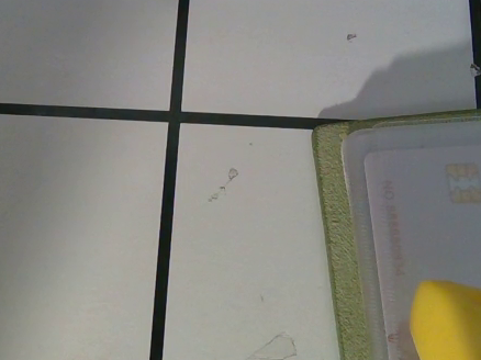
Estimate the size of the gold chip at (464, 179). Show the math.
Actual span ≈ 1.2 cm
Edges: (464, 164), (464, 202)
Apparent span = 202 - 164 = 38 px
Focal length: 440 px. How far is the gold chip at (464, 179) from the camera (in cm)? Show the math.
Depth = focal length · actual span / apparent span = 440 · 1.2 / 38 = 13.9 cm
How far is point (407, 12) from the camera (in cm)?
14.8
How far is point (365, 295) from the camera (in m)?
0.129
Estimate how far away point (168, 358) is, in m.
0.130
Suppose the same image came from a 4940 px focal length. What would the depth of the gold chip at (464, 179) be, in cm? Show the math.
Depth = focal length · actual span / apparent span = 4940 · 1.2 / 38 = 156.0 cm
